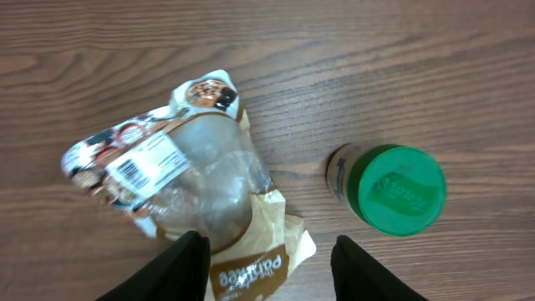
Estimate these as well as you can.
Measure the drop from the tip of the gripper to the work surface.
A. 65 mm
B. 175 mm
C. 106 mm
B
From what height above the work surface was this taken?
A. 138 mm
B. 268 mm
B
